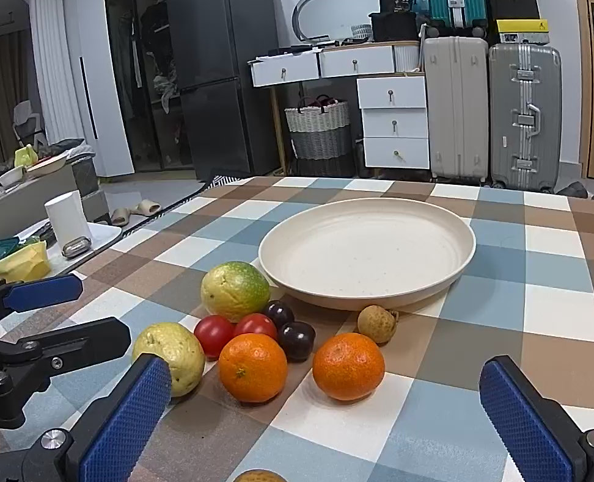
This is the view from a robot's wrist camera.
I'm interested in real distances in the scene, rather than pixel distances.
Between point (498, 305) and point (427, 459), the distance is 0.14 m.
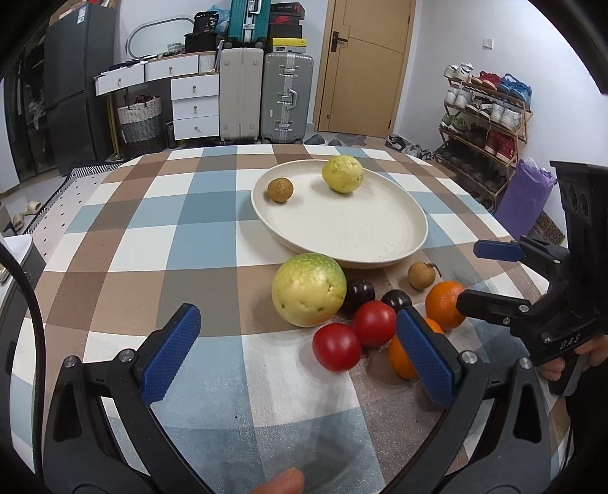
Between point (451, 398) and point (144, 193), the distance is 0.37 m.
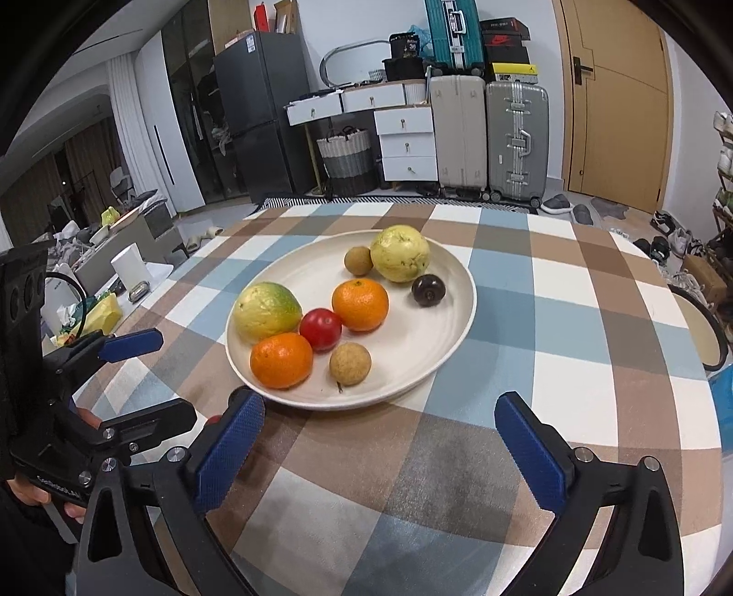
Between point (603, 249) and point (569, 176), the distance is 1.91 m.
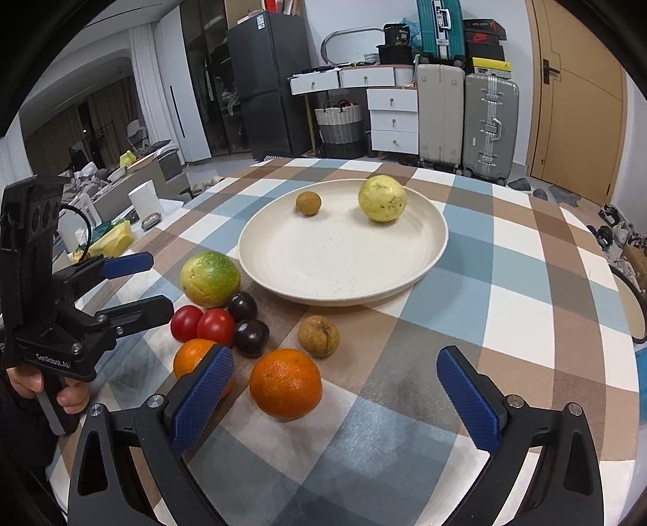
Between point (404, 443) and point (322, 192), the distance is 0.26 m.
